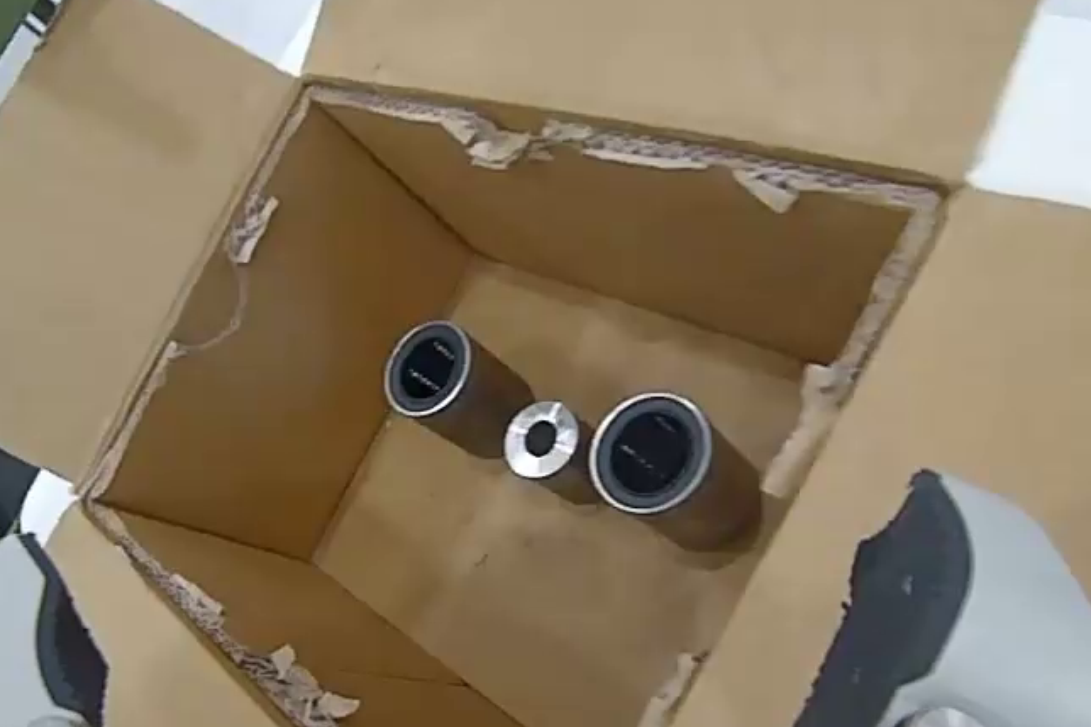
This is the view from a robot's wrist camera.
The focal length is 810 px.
Query: How much does the metal bearing cylinder located at [659, 461] measure along its longest side? Use meters. Digits only.
Result: 0.082
Query: Give your best guess for how wide the metal bearing cylinder located at [659, 461] is. Use meters. Digits only.
Result: 0.045
Query: Pick the farther one: the metal bearing cylinder located at [659, 461] or the box.
Result: metal bearing cylinder
